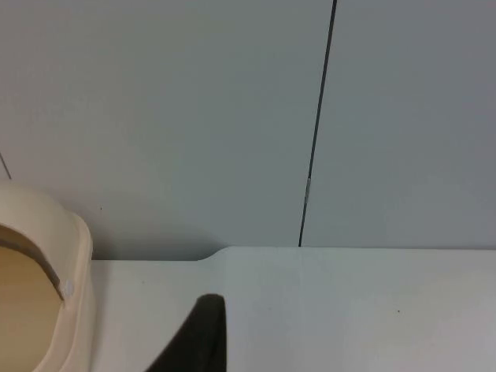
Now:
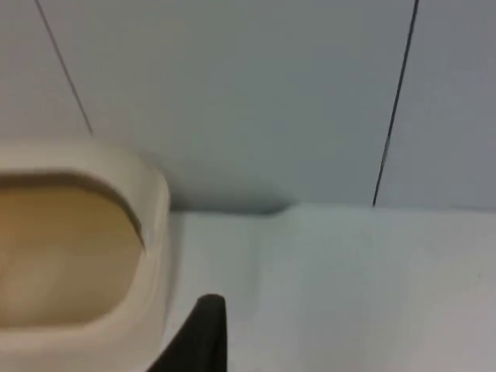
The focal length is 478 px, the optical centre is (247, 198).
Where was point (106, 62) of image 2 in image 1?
[23, 110]
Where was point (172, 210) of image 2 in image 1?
[95, 258]
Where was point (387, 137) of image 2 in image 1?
[307, 179]
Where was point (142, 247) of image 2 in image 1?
[61, 301]
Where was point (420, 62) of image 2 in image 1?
[331, 109]
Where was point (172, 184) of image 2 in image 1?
[96, 232]
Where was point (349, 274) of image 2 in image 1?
[279, 314]
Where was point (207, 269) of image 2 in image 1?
[134, 318]
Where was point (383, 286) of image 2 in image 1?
[311, 324]
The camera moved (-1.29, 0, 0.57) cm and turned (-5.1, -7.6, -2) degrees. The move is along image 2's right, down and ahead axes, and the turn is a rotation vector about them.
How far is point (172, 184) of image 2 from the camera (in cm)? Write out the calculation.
In image 1: (96, 232)
Lens distortion: small
Corrected for the turn = (96, 232) rotated by (5.1, 7.6, 2) degrees = (163, 185)
Shift in x = 163 - 172 = -9 px, too small to triangulate
Depth ≈ 73.7 cm
